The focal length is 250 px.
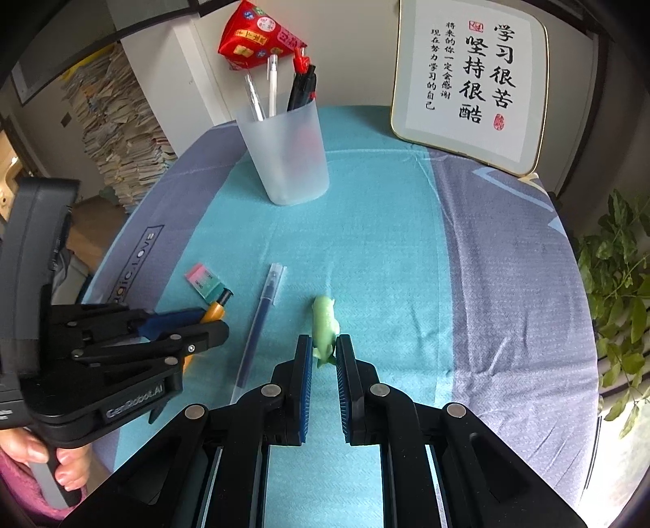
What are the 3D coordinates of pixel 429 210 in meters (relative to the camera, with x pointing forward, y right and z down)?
(0.206, 0.096, -0.060)

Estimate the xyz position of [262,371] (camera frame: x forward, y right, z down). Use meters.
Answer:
(0.155, -0.040, 0.062)

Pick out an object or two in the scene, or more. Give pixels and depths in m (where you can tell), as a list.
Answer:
- orange pen (217,310): 0.173 m
- light green pen (323,320): 0.143 m
- framed calligraphy board (466,81)
- red packet (255,39)
- cup (286,152): 0.190 m
- plant (621,293)

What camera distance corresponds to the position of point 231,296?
19.2 cm

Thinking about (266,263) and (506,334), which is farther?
(266,263)

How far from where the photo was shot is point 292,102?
0.519 feet

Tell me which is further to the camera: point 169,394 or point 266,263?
point 266,263

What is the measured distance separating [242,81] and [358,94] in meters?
0.33

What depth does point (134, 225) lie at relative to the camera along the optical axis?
28.6 centimetres

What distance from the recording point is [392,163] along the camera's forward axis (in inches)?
9.85

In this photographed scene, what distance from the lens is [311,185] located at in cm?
22.6

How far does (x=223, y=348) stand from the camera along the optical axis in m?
0.17

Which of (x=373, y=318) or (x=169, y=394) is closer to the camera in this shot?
(x=169, y=394)

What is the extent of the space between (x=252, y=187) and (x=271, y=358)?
0.647 ft

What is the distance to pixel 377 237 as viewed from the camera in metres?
0.20

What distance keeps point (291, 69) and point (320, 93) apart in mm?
102

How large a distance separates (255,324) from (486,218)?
218mm

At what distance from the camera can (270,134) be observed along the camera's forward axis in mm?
173
